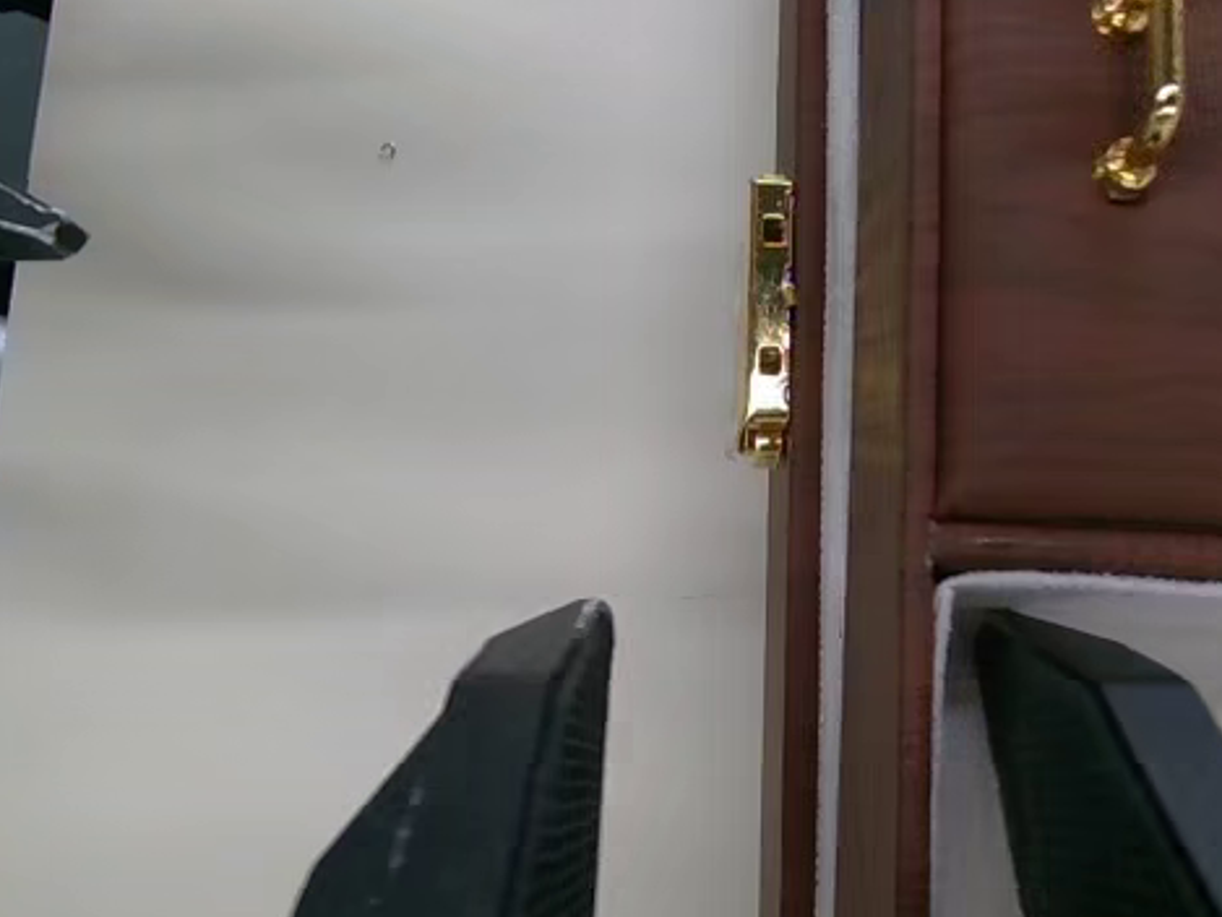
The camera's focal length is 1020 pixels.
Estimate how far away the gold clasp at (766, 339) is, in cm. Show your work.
Actual span ≈ 3.2 cm
Opposite edges: (761, 465), (774, 176)
Span in pixels = √((774 - 761)² + (465 - 176)²) = 289 px
Distance = focal length · actual span / span in pixels = 1020 · 3.2 / 289 = 11.3 cm
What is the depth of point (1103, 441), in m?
0.084
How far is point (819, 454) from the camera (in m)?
0.107
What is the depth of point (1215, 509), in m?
0.083
